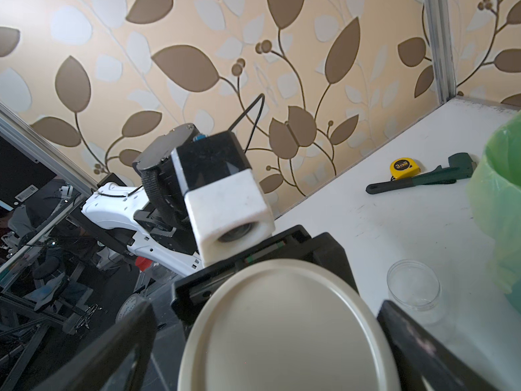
### how far left or right do the fingers have to go to be in line with the lid at x=283, y=330
Measure in m.
0.008 m to the right or so.

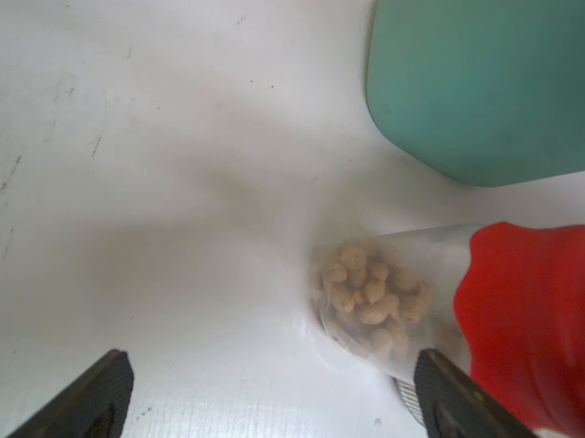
### how far left or right do the fingers have to go to be in line with the mint-green bin at x=535, y=53
Measure in m.
0.132 m to the right or so.

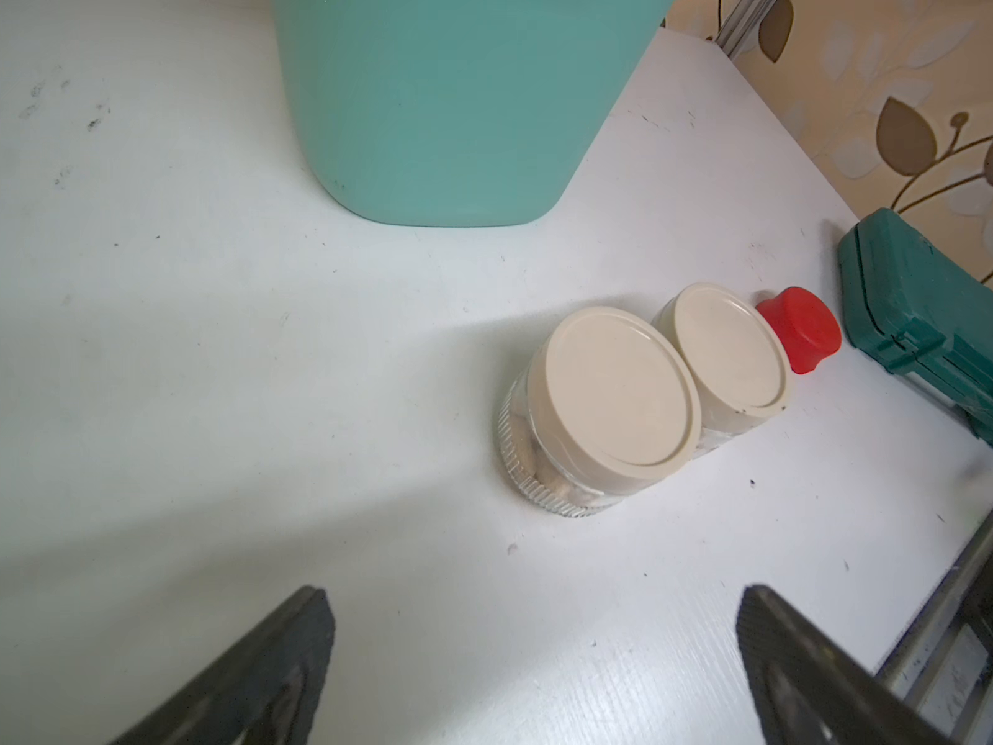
### how far left or right do the fingers have to go to be in line with the red lid
Measure in m.
0.217 m to the right or so.

